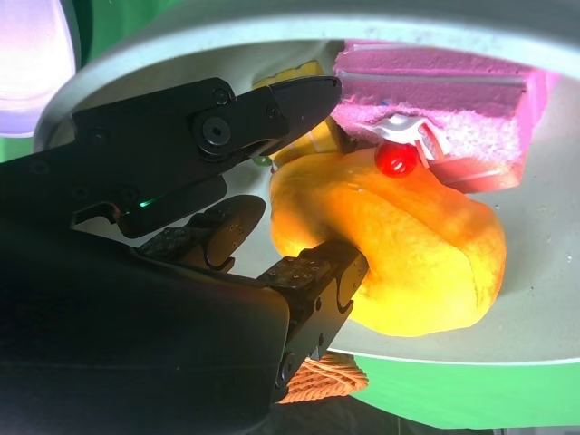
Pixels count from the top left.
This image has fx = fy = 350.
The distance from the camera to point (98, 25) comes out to 0.170 m.
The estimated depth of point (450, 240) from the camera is 0.112 m.
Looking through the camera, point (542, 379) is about 0.345 m away.
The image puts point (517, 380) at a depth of 0.360 m.
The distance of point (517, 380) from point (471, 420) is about 0.182 m.
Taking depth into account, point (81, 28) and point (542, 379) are 0.468 m apart.
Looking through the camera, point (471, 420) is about 0.494 m away.
